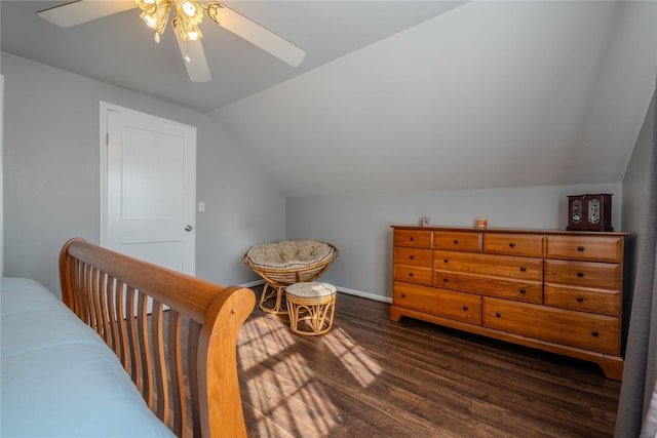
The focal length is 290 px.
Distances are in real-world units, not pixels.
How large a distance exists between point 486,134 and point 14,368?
2.83m

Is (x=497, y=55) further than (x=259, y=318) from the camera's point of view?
No

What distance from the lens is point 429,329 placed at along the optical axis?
262cm

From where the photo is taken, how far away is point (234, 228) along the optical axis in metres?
3.68

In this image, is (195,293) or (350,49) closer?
(195,293)

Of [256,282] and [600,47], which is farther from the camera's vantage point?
[256,282]

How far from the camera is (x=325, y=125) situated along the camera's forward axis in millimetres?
2875

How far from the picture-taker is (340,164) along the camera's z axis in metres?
3.30

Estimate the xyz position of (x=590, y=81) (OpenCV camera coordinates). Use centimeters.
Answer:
(162, -85, 177)

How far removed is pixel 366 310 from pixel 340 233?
1.10 meters

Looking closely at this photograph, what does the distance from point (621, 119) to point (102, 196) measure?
13.3ft

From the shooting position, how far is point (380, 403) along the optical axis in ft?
5.20

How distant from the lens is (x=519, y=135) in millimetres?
2240

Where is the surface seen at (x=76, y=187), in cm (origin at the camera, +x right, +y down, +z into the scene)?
(-216, -27, 246)

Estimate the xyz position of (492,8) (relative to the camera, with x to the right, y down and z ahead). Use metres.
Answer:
(0.93, -1.19, 1.62)

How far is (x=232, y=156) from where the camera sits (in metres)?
3.63

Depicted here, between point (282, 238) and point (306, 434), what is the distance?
316 centimetres

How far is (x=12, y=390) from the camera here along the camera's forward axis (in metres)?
0.62

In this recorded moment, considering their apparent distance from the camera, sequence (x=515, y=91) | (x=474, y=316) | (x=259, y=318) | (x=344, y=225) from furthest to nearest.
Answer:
1. (x=344, y=225)
2. (x=259, y=318)
3. (x=474, y=316)
4. (x=515, y=91)

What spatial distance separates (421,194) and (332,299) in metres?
1.55

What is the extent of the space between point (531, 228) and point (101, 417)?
9.99ft

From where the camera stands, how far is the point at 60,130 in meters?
2.37

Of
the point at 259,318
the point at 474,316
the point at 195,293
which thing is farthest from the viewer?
the point at 259,318
